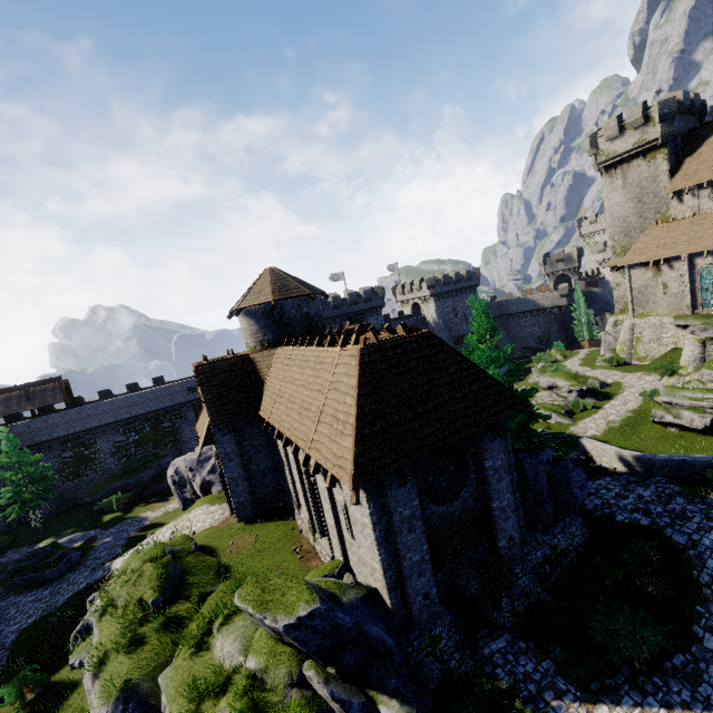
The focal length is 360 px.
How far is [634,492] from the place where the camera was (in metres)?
15.7

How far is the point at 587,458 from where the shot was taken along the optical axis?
19.6 meters

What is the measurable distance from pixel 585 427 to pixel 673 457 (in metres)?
10.5

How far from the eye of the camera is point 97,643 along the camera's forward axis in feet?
42.8

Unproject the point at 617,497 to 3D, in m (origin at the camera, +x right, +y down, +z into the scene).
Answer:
(11.47, 6.19, 15.66)

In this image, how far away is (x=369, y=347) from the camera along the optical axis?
11859 millimetres

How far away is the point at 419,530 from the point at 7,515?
126 feet

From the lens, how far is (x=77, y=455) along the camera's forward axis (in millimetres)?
40000

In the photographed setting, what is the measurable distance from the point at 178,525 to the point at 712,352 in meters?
42.0

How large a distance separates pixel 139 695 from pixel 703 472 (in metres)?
23.5

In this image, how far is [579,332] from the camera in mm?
55438

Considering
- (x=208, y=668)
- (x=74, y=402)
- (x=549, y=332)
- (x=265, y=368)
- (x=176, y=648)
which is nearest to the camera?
(x=208, y=668)

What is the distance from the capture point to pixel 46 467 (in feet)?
109

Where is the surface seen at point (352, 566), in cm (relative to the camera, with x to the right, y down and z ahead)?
(-14, 769, 1306)

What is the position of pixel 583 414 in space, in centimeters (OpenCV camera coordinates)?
(1820, 470, 2862)

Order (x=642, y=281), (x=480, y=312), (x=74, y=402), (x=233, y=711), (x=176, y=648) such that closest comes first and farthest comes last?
1. (x=233, y=711)
2. (x=176, y=648)
3. (x=480, y=312)
4. (x=642, y=281)
5. (x=74, y=402)

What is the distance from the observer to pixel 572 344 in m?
57.0

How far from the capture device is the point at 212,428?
19297 millimetres

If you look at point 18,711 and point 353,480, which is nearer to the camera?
point 353,480

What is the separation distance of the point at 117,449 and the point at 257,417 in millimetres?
31598

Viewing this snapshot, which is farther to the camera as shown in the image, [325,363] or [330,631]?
[325,363]

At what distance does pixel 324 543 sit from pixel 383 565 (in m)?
6.15

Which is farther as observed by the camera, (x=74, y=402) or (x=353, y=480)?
(x=74, y=402)
